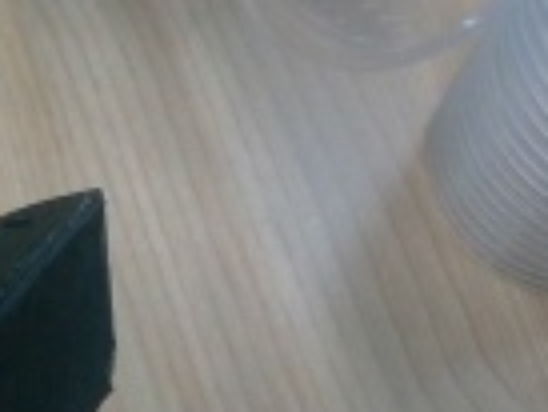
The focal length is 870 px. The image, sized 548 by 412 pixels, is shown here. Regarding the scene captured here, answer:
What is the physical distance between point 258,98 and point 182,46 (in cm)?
2.5

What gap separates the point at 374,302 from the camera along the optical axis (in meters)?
0.21

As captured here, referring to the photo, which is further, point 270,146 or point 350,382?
point 270,146

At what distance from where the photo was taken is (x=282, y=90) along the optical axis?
236mm

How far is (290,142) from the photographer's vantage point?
0.753 feet

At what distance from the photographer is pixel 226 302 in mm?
207

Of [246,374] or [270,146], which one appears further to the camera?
[270,146]

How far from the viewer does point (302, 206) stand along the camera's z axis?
22.2 cm

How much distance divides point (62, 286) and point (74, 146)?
0.14m

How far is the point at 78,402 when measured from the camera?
92 millimetres

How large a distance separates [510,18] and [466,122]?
31 millimetres

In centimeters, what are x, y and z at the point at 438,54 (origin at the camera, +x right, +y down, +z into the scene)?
(4.8, -4.4, 24.9)

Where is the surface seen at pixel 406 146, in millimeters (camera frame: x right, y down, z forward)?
(36, -16, 235)

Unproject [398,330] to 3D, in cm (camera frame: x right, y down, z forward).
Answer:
(3.1, 3.0, 21.1)

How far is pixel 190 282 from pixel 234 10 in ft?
0.27

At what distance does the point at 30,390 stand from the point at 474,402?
0.484ft

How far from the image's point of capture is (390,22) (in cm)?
24.9

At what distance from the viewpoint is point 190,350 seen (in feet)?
0.66

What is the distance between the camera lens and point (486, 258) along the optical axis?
22.0cm

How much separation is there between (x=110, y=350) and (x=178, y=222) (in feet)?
0.37
